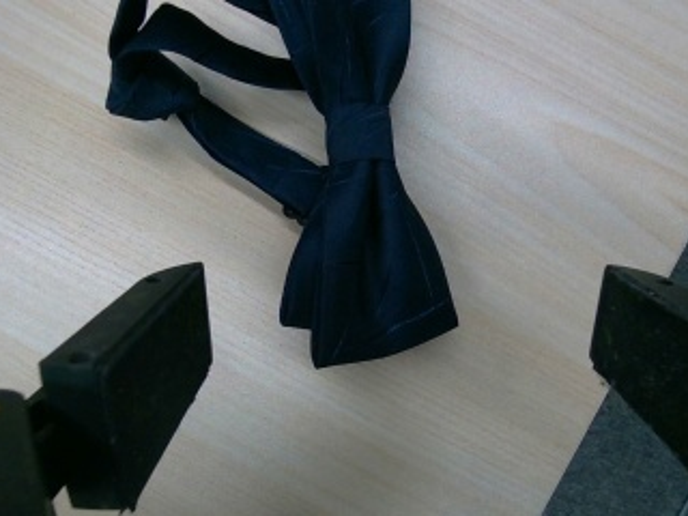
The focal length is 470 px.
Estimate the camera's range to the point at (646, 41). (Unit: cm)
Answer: Its depth is about 15.1 cm.
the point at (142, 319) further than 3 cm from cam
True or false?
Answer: true
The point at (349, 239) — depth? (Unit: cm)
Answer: The camera is 12.5 cm from the point at (349, 239).
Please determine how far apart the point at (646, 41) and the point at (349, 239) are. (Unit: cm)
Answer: Estimated: 12.3 cm.
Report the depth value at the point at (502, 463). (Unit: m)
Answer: The point at (502, 463) sits about 0.155 m away.
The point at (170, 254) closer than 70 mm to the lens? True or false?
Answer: false
